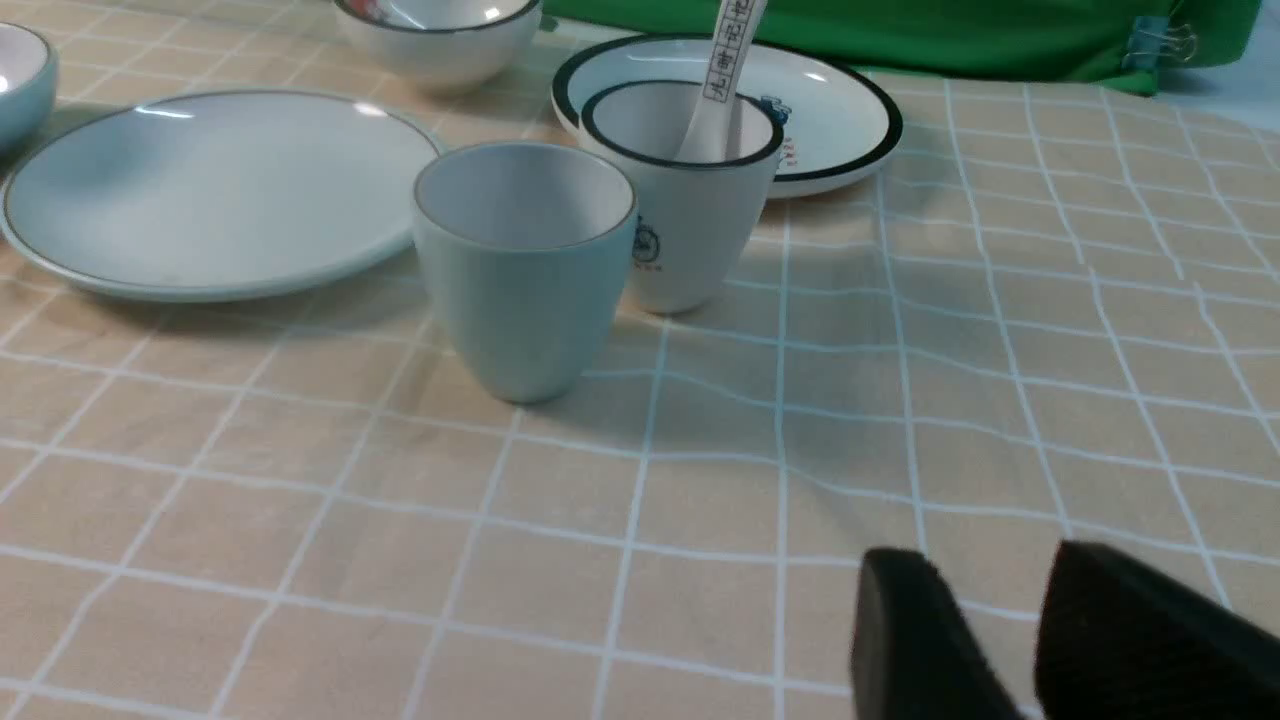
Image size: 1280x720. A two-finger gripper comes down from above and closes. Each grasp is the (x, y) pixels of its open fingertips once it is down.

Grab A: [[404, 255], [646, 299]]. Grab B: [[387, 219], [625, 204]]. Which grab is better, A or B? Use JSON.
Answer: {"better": "A", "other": "slips"}

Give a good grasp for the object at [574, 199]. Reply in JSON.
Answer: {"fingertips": [[393, 261], [655, 265]]}

